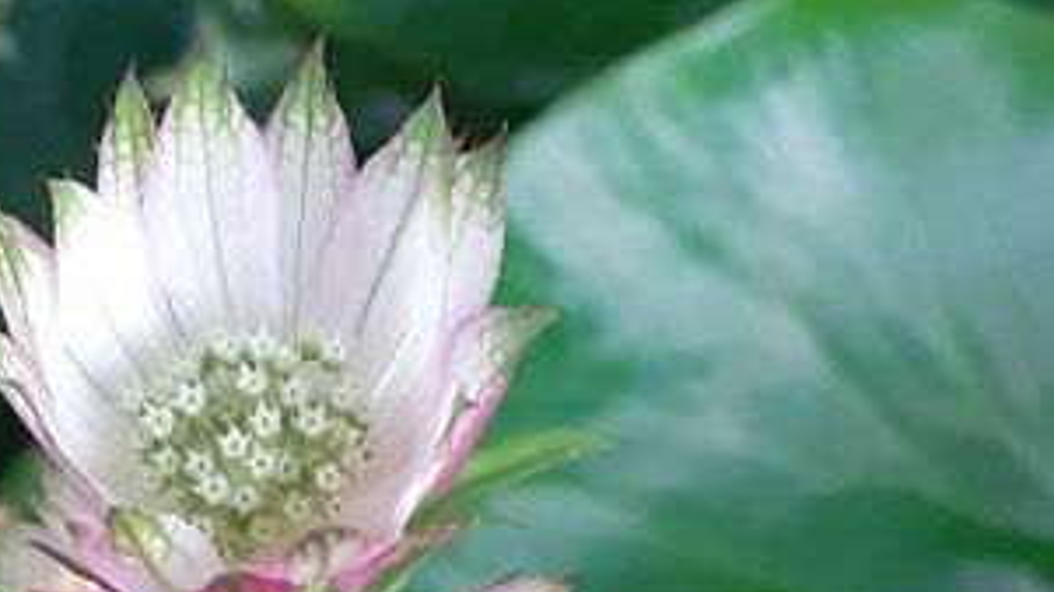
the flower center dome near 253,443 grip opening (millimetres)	12
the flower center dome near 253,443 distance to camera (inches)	6.8
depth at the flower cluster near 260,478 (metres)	0.175
